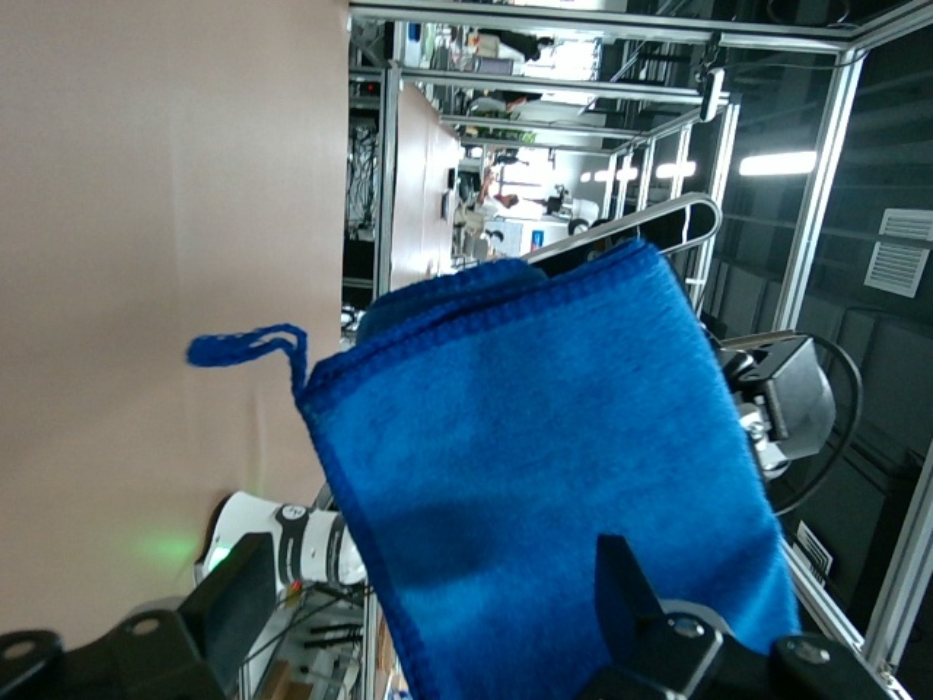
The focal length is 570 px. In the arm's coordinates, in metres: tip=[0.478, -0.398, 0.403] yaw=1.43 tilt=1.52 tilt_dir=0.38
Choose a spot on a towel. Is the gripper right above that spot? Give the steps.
Towel: at (540, 467)
Going straight down, the gripper lands at: (435, 570)
Error right in the picture ≈ 0.029 m
Error up in the picture ≈ 0.018 m
Picture right, in the arm's axes = (cos(yaw), sin(yaw)) = (cos(1.43), sin(1.43)) = (0.140, 0.990)
Picture up, in the arm's axes = (-sin(yaw), cos(yaw)) = (-0.990, 0.140)
Move = error right × picture right + error up × picture up = 0.029 × (0.140, 0.990) + 0.018 × (-0.990, 0.140) = (-0.014, 0.031) m
New position = tip + move = (0.478, -0.398) + (-0.014, 0.031) = (0.464, -0.367) m
Distance to move = √((-0.014)² + 0.031²) = 0.034 m
Lined up (within 0.02 m)? 0.034 ≥ 0.02, so no
